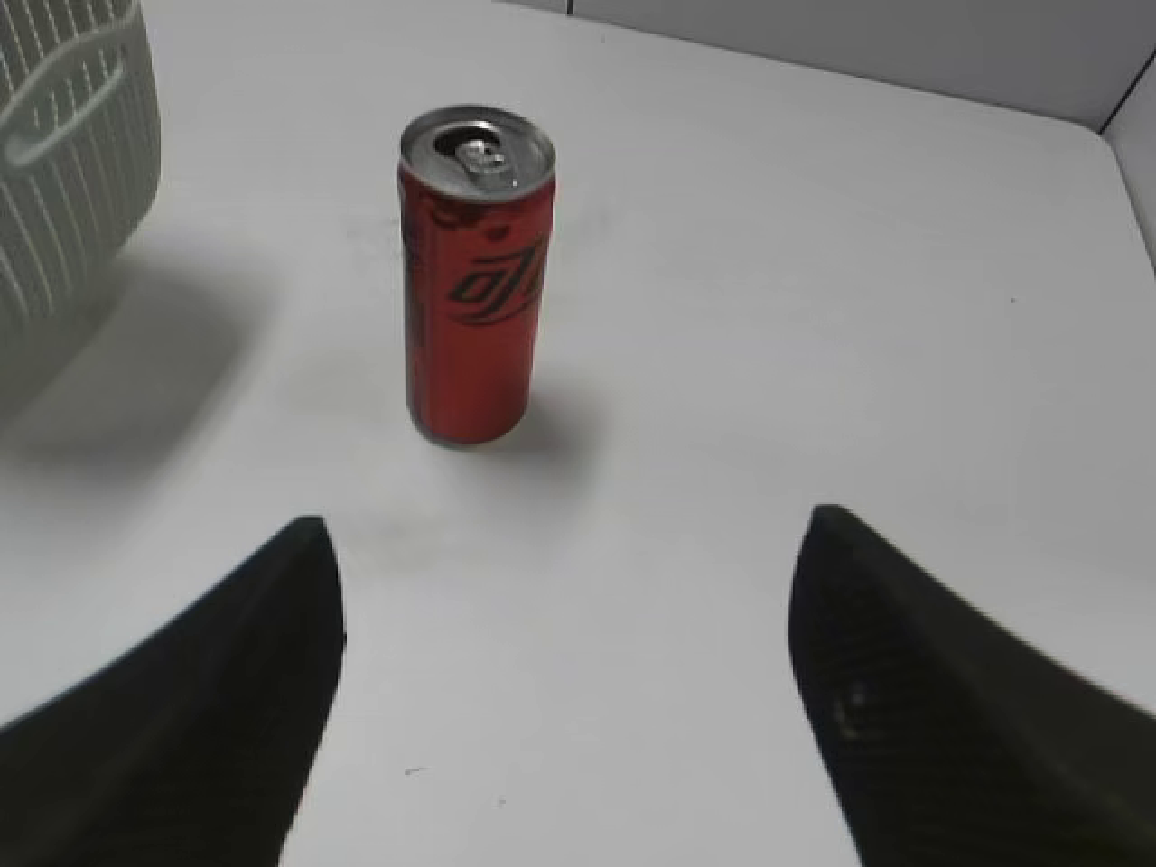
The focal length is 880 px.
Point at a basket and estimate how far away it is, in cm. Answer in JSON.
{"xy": [78, 89], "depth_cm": 31.0}
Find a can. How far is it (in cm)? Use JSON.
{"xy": [475, 170], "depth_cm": 29.2}
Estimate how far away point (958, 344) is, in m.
0.460
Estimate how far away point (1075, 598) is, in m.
0.370
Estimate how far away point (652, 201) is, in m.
0.511
